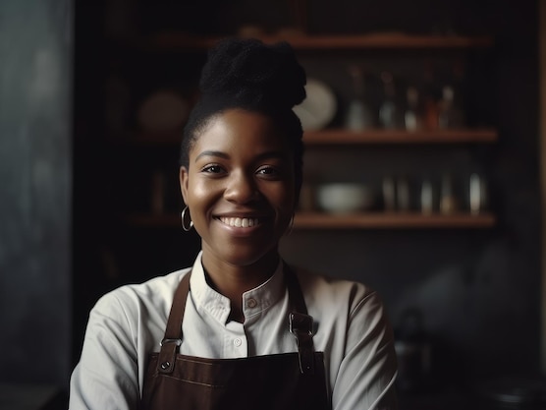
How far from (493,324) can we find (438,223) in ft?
2.20

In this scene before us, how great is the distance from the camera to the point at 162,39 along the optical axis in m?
3.27

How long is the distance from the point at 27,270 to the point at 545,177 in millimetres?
2534

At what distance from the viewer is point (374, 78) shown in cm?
347

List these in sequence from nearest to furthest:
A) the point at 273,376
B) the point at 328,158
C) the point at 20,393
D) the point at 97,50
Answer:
the point at 273,376 → the point at 20,393 → the point at 97,50 → the point at 328,158

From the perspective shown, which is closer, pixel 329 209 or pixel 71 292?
pixel 71 292

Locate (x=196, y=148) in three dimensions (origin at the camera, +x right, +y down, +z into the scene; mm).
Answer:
(-170, -125, 1417)

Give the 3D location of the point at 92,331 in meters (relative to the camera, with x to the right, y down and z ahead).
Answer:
(-0.39, 0.28, 1.38)

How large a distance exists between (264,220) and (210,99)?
31 centimetres

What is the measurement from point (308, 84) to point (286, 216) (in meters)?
2.14

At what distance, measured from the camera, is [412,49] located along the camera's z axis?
333 cm

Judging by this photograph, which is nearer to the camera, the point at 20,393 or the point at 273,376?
the point at 273,376

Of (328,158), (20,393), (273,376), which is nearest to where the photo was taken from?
(273,376)

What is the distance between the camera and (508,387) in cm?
282

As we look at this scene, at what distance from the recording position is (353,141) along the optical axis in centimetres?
322

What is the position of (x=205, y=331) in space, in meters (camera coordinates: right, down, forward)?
(-0.15, 0.28, 1.42)

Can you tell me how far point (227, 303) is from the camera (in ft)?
4.75

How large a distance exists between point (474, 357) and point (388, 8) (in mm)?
1938

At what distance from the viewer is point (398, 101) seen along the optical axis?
3442 mm

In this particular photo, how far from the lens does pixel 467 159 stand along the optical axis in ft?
11.2

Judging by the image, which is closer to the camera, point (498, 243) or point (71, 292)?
point (71, 292)

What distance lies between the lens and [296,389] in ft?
4.58

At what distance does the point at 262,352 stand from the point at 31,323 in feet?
4.21
